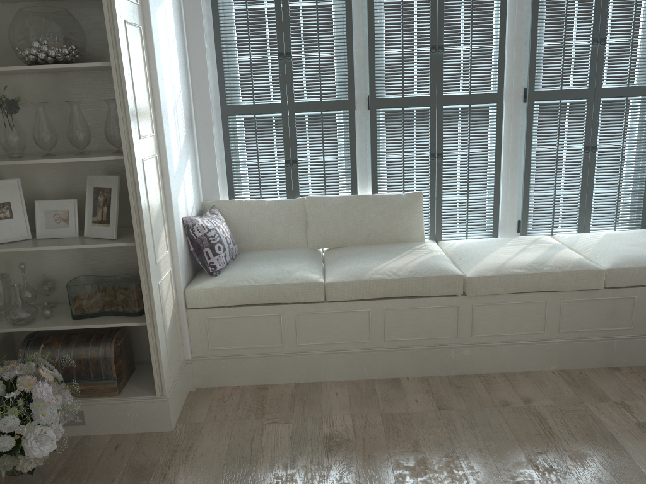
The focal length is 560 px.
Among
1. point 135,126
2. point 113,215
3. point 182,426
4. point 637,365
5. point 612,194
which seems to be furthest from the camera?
point 612,194

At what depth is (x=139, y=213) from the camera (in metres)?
2.57

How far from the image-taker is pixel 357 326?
3187 mm

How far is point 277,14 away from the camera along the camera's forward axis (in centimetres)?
344

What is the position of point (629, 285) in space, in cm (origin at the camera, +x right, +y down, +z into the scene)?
(172, 24, 314)

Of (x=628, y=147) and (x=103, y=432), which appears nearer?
(x=103, y=432)

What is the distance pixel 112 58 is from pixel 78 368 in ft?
4.94

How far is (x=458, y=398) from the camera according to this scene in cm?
302

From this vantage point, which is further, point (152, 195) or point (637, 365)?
point (637, 365)

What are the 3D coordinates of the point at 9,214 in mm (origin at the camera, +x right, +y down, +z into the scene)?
(-1546, -135, 2755)

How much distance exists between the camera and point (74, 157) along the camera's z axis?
2583mm

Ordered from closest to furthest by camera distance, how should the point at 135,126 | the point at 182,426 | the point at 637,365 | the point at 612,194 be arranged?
the point at 135,126 → the point at 182,426 → the point at 637,365 → the point at 612,194

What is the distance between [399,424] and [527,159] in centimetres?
197

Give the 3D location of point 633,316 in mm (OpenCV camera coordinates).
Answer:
(1773, 424, 3199)

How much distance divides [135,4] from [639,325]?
10.4 ft

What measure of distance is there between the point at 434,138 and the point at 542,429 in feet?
6.16

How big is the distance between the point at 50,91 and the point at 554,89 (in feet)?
9.89

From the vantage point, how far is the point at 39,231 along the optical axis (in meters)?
2.79

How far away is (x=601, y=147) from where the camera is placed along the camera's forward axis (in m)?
3.70

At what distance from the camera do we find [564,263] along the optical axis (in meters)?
3.15

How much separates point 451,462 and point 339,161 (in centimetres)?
206

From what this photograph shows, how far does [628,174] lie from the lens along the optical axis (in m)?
3.85

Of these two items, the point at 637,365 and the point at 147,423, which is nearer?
the point at 147,423
